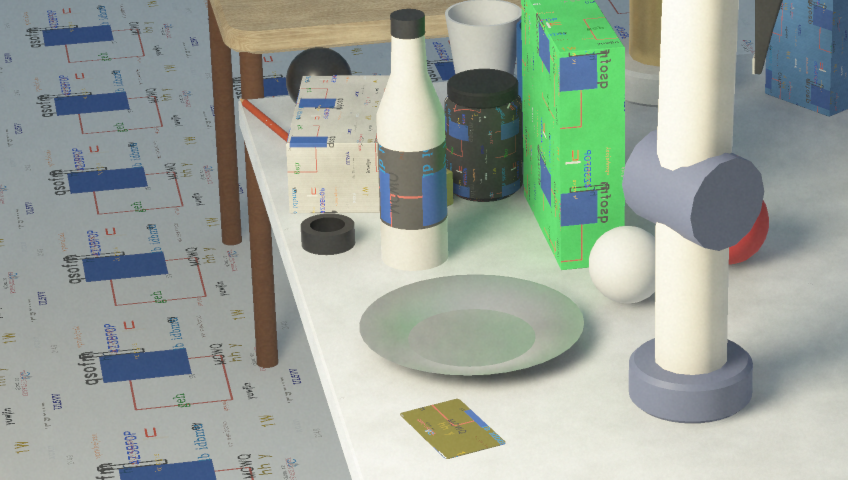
depth to the spot at (502, 298) (m): 2.58
larger camera distance the spot at (649, 18) or the spot at (14, 217): spot at (14, 217)
the spot at (445, 74) z distance from camera (m): 4.73
distance from camera to the bottle at pixel (411, 154) (m): 2.61
farthest of the box at pixel (335, 145) and the spot at (257, 238): spot at (257, 238)
the ball at pixel (624, 264) z distance from camera (m): 2.54
